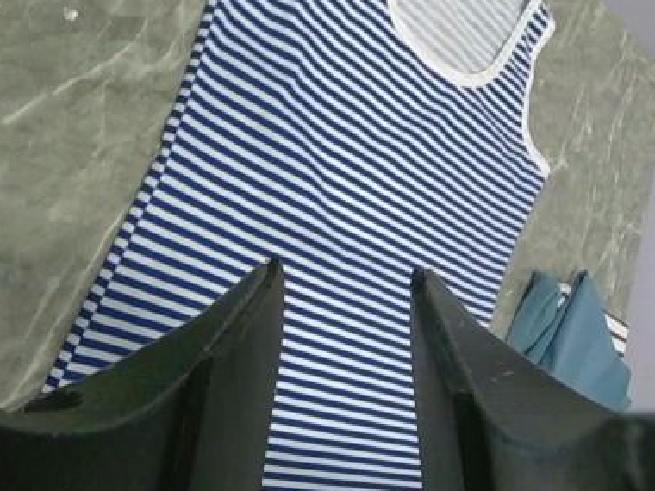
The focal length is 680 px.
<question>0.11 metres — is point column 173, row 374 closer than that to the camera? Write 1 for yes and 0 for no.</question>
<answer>1</answer>
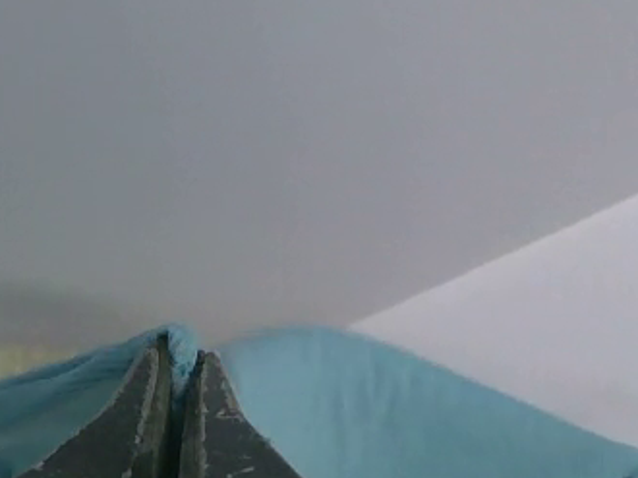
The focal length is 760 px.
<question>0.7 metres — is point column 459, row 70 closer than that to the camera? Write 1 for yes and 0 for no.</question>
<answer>1</answer>
